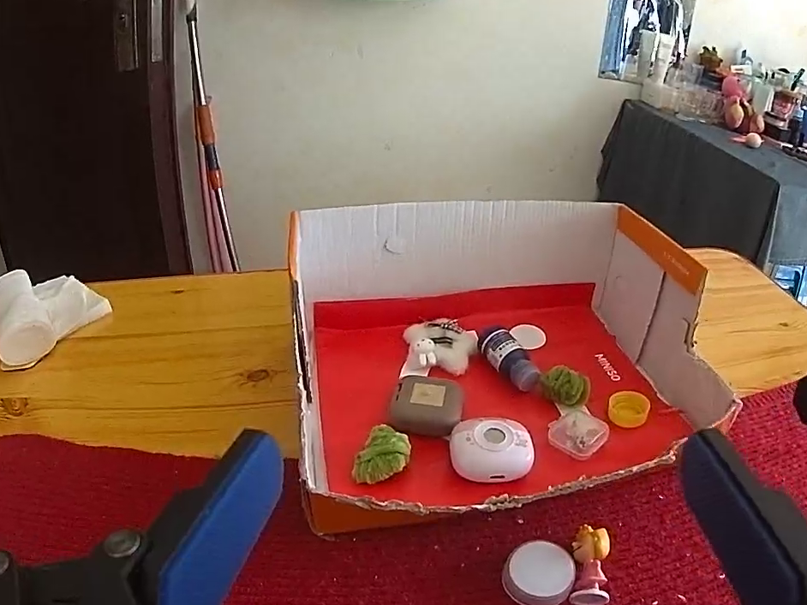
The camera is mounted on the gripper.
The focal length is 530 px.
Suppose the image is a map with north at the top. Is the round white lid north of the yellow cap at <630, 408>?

No

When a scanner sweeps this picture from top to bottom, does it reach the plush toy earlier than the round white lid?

Yes

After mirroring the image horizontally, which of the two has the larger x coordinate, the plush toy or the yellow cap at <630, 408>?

The plush toy

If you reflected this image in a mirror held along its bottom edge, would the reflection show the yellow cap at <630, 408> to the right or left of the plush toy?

Right

